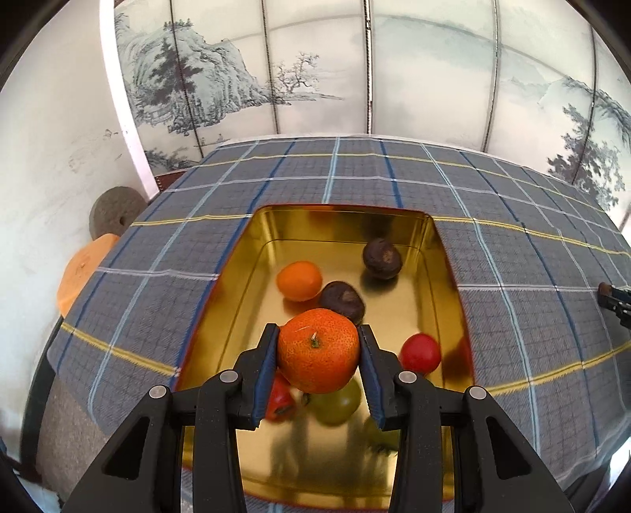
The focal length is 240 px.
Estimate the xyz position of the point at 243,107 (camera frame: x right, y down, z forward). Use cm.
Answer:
(-36.6, -80.2, 98.7)

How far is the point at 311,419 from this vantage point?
5.71 inches

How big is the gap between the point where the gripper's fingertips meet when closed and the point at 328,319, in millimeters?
32

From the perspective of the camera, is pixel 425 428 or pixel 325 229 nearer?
pixel 425 428

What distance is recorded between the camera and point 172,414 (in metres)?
0.06

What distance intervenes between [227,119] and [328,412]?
4.401ft

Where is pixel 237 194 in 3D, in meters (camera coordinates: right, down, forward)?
(-0.125, -0.115, 0.360)

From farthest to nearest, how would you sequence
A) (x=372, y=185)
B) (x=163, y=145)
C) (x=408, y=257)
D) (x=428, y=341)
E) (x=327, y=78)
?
(x=163, y=145), (x=327, y=78), (x=372, y=185), (x=408, y=257), (x=428, y=341)

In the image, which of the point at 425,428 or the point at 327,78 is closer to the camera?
the point at 425,428

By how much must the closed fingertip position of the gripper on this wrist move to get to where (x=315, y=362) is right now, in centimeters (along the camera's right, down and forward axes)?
(0.0, 0.2, -4.3)

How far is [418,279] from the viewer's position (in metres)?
0.22

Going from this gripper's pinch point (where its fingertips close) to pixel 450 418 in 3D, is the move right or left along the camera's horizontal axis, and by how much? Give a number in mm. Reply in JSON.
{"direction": "right", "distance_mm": 43}

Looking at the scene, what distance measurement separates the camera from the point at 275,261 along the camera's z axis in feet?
0.83

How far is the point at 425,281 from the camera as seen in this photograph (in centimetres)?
21.7

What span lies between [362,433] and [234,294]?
0.15m

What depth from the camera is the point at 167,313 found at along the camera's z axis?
212 millimetres

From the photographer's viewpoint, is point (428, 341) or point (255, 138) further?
point (255, 138)

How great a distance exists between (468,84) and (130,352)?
113.8 centimetres

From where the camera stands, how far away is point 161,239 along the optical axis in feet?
0.99

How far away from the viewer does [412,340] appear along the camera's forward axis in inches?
6.15

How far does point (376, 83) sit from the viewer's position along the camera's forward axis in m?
0.68

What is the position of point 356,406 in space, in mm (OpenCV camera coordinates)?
(26, 89, 135)

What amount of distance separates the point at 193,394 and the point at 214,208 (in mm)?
324

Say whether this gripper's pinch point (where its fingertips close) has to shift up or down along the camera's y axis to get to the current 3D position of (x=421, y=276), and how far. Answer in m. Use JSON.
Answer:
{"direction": "up", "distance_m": 0.025}

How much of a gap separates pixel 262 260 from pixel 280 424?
15.7cm

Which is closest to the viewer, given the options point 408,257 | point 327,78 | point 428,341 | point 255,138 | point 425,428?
point 425,428

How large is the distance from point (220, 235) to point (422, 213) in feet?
0.78
